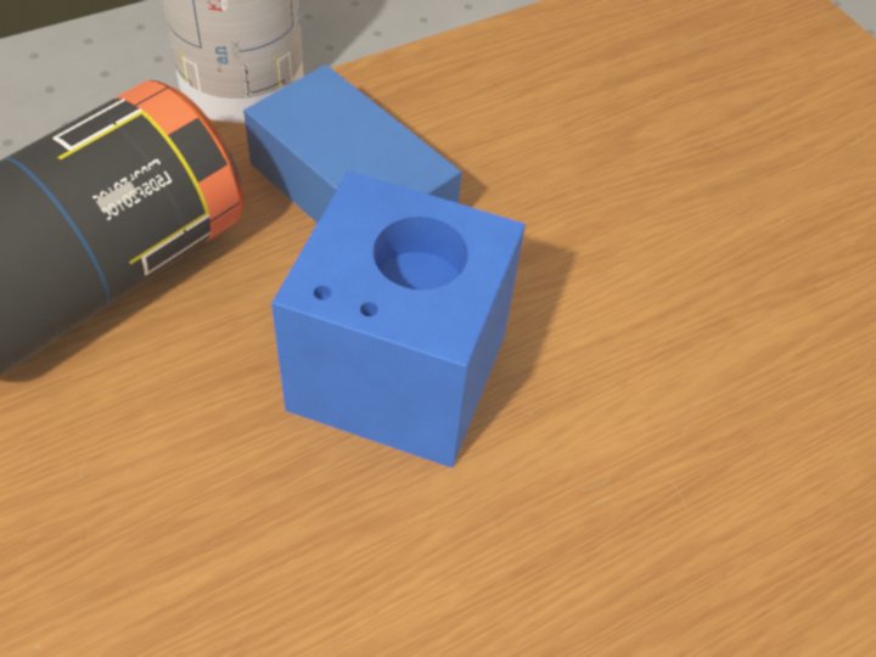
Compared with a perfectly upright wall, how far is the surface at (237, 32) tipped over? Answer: roughly 0°
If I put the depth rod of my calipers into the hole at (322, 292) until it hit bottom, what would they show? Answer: roughly 0.2 inches
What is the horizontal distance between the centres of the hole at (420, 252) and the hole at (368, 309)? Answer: roughly 1.2 inches
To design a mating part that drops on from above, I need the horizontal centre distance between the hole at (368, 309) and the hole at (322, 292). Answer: roughly 0.7 inches
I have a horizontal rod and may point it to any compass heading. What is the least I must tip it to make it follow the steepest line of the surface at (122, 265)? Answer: roughly 84°
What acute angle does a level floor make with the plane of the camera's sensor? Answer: roughly 36°
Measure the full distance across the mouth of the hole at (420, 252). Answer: roughly 1.3 inches
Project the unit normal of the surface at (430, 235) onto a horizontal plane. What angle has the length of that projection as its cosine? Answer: roughly 0°
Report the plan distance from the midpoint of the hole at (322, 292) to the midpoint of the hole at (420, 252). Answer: roughly 1.5 inches
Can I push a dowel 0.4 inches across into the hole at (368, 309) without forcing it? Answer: no
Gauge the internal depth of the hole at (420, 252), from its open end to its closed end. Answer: roughly 0.8 inches
